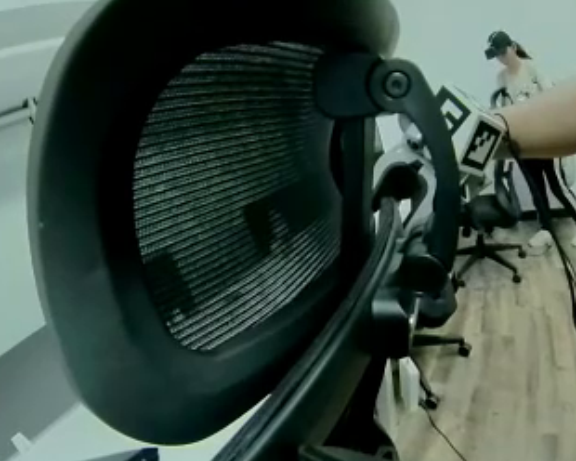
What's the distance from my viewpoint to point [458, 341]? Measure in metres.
approx. 1.275 metres

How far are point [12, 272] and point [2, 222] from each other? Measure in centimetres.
approx. 18.2 centimetres

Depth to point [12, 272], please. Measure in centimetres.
approx. 65.8 centimetres

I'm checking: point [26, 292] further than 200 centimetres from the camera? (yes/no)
no

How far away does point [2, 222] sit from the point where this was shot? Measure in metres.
approx. 0.670 metres

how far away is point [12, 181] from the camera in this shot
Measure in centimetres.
approx. 72.2 centimetres

